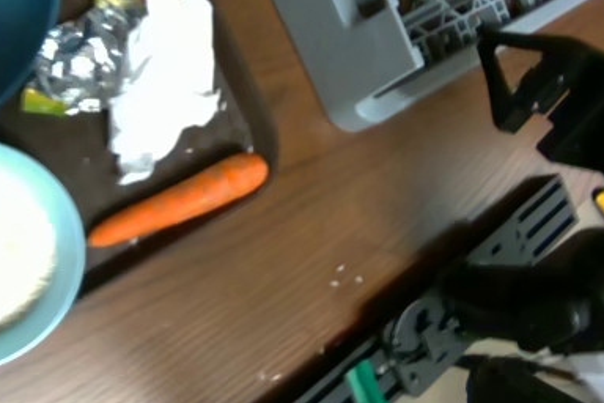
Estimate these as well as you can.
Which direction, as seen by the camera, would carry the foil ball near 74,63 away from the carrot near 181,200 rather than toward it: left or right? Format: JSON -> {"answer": "left"}
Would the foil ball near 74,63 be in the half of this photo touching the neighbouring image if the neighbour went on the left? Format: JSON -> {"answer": "yes"}
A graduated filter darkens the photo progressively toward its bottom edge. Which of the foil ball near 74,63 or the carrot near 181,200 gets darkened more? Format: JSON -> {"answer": "the carrot"}
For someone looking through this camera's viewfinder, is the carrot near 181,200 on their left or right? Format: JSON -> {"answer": "left"}
